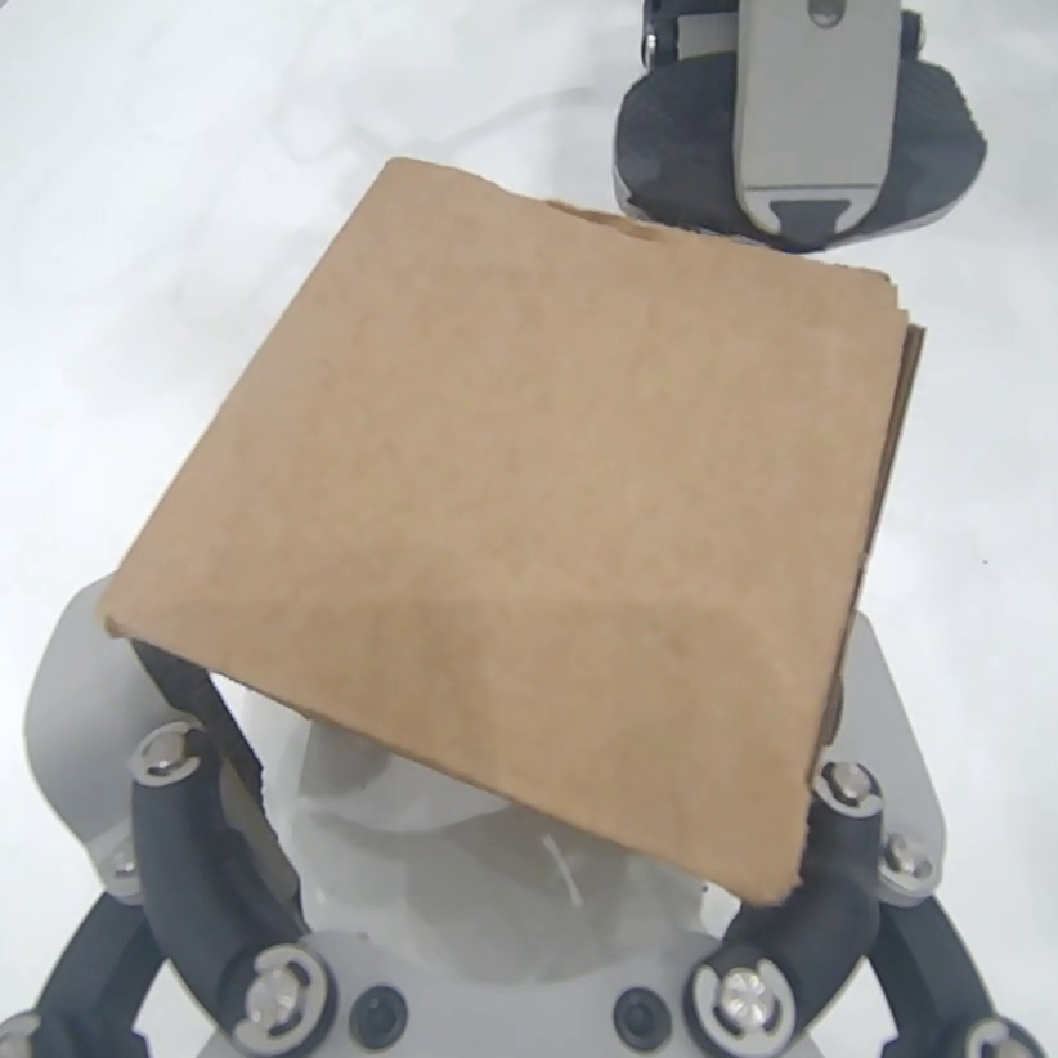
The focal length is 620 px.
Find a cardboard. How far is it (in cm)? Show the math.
Location: (536, 501)
Opposite edges: (256, 355), (854, 604)
Span in the image = sqrt((854 - 256)**2 + (604 - 355)**2) = 648 px
Physical span ~ 8.2 cm
Distance = focal length * physical span / span in the image = 620 * 8.2 / 648 = 7.8 cm
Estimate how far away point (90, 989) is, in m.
0.068
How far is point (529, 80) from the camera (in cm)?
21.8
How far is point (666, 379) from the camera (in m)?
0.080
